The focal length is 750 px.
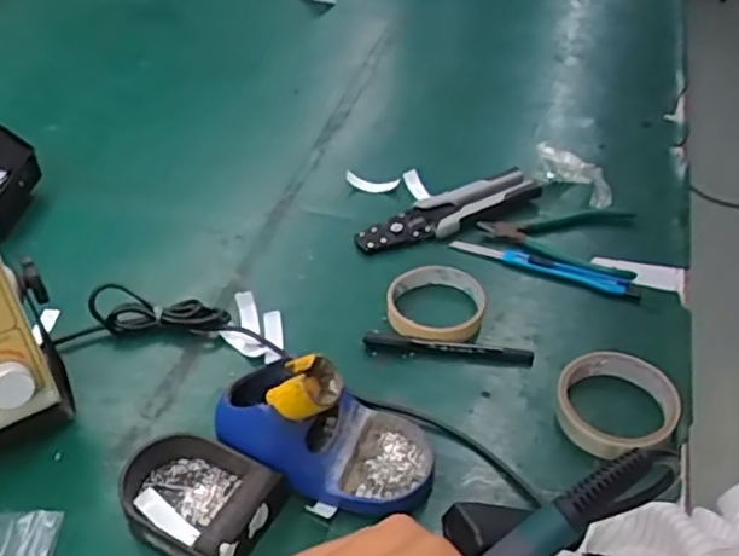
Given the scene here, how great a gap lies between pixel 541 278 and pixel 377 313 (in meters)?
0.156

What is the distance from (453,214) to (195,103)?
1.205 feet

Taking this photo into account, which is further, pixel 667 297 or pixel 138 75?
pixel 138 75

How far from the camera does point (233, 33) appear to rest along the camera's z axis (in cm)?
101.1

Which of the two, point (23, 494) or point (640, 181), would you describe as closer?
point (23, 494)

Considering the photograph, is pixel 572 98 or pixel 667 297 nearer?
pixel 667 297

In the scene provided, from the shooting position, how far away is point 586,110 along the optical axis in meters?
0.903

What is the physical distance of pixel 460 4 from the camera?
1164 millimetres

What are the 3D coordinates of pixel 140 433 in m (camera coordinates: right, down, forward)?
(-0.169, 0.115, 0.557)

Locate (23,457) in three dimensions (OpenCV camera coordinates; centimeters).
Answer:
(-24.9, 12.9, 54.2)

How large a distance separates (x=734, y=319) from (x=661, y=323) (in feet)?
4.204

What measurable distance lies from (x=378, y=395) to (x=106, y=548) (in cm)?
21.8

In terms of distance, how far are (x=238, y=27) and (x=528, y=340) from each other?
645mm

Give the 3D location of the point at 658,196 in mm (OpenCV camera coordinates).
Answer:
(302, -85, 787)

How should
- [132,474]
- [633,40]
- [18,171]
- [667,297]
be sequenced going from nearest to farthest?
[132,474]
[667,297]
[18,171]
[633,40]

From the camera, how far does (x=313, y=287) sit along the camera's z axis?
676 mm

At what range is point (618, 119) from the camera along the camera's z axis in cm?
89.8

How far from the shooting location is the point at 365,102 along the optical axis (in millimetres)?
894

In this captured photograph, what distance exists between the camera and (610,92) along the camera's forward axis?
3.092 ft

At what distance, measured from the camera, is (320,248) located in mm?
715

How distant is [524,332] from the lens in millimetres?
634

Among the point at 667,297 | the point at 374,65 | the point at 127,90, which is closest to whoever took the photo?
the point at 667,297

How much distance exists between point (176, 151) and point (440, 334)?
393 mm
